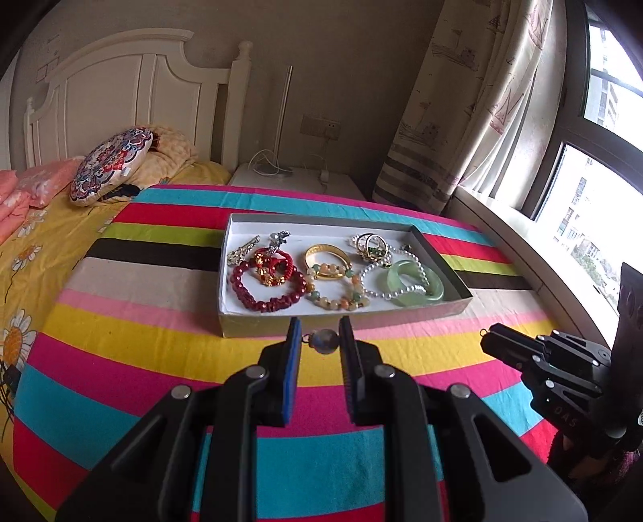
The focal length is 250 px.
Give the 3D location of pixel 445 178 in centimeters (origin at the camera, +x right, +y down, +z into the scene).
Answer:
(36.7, -25.2, 63.0)

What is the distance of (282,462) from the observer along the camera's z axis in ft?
0.428

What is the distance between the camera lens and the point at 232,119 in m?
0.849

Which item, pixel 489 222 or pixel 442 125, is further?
pixel 442 125

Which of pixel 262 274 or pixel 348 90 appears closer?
pixel 262 274

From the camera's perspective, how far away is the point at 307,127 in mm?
968

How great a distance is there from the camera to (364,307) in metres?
0.265

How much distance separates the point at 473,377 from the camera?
0.698 feet

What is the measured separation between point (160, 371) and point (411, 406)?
0.192 m

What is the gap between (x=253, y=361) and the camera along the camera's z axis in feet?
0.628

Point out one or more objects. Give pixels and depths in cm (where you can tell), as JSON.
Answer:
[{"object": "shallow grey box", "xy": [442, 311], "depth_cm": 26.4}, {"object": "grey pearl earring", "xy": [324, 340], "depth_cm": 11.8}, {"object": "gold bangle", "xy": [326, 259]}, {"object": "red bead bracelet", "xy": [267, 295]}, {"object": "nightstand", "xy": [297, 178], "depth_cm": 94.1}, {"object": "green jade bangle", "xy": [418, 283]}]

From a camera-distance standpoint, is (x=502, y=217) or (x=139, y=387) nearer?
(x=139, y=387)

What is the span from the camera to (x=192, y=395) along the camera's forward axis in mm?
66

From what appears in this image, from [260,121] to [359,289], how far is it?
3.155ft

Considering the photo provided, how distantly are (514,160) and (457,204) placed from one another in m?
0.320

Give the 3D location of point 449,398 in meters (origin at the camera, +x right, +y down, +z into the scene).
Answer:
(0.042, 0.044, 0.065)

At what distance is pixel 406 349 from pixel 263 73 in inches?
42.69

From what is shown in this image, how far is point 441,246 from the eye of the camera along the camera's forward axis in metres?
0.430
